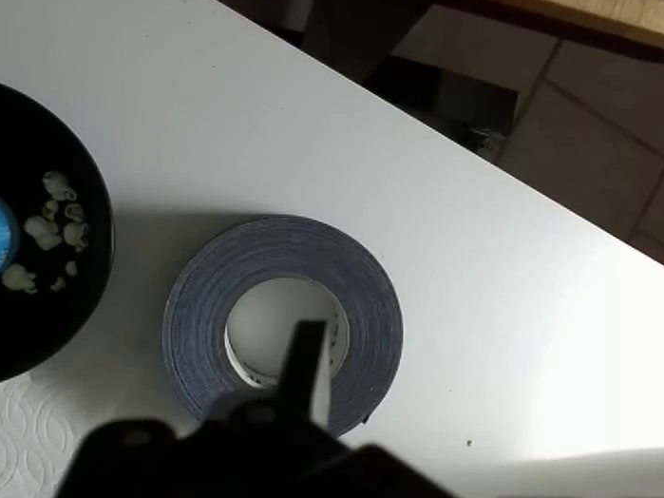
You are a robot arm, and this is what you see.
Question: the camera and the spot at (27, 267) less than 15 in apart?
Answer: no

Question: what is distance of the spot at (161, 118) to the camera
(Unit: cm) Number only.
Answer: 48.4

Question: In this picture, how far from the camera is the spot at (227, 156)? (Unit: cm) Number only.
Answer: 48.9

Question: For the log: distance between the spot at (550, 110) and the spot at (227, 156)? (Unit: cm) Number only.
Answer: 97.1

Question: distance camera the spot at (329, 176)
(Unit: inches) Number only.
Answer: 19.5

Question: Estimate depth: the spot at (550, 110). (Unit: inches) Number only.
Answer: 51.4

